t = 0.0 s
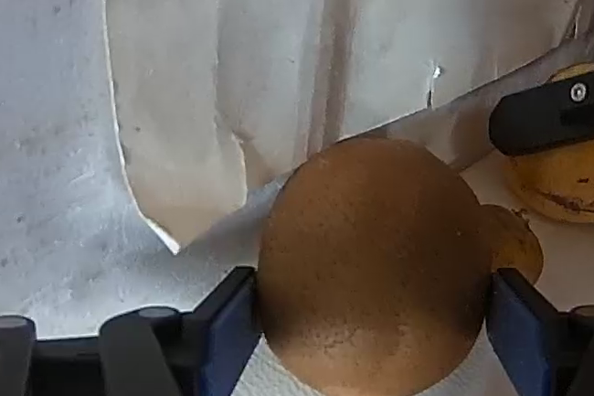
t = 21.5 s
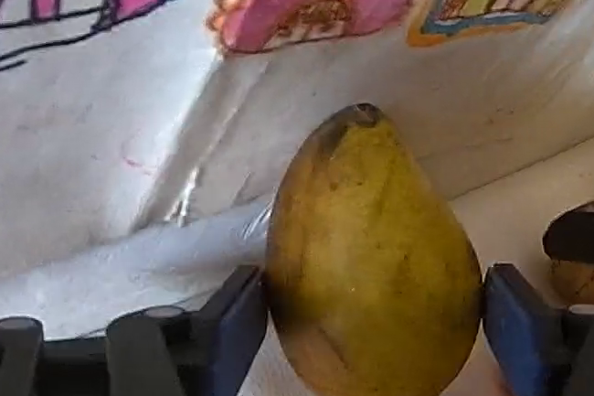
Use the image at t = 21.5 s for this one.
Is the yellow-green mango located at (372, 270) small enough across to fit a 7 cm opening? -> Yep.
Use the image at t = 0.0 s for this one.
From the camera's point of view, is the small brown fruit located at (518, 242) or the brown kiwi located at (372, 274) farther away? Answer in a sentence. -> Between the brown kiwi located at (372, 274) and the small brown fruit located at (518, 242), the one lying at greater depth is the small brown fruit.
